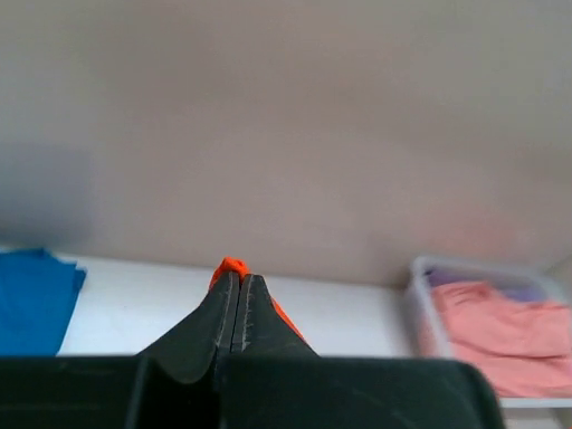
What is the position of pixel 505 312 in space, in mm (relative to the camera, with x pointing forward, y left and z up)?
(819, -403, -180)

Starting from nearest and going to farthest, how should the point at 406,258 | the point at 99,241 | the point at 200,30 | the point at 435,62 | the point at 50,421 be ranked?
1. the point at 50,421
2. the point at 200,30
3. the point at 435,62
4. the point at 99,241
5. the point at 406,258

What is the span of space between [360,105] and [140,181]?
29.5 centimetres

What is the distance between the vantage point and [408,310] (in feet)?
2.689

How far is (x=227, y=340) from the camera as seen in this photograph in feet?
0.286

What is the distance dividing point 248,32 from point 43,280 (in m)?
0.405

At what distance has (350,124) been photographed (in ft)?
1.789

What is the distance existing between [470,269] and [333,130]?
452 millimetres

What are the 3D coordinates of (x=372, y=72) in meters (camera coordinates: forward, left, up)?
(0.494, -0.094, 0.156)

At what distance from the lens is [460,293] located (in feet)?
2.711

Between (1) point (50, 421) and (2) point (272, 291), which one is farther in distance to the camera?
(2) point (272, 291)

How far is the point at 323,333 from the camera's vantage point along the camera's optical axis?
71.5 centimetres

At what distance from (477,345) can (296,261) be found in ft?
1.141

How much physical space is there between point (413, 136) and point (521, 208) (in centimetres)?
28.5

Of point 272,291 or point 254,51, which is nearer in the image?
point 254,51

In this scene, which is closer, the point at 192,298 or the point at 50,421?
the point at 50,421

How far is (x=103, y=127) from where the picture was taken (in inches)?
19.67

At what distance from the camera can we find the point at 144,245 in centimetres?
66.7

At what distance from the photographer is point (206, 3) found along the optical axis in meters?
0.412

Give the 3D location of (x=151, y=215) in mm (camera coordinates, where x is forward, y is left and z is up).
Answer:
(622, 194, -1)

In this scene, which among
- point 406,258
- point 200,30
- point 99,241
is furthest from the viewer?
point 406,258

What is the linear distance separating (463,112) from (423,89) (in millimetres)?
70

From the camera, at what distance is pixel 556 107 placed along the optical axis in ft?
1.887
